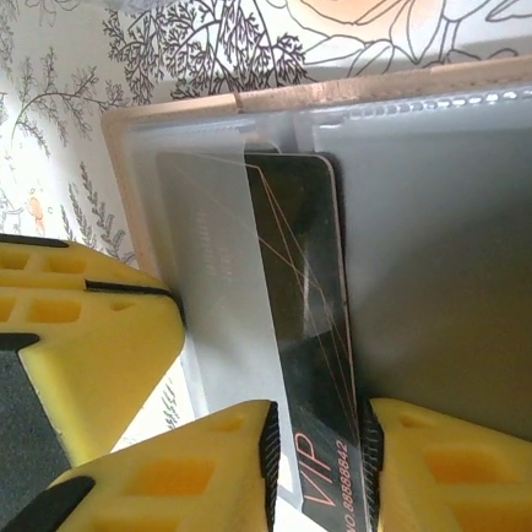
[request] left/right + up/down from the gripper axis to the black card
a: 0.1 inches to the left / 0.8 inches up b: 0.1 inches to the left / 0.8 inches down
[reply] a: 0.1 inches to the left / 0.8 inches up
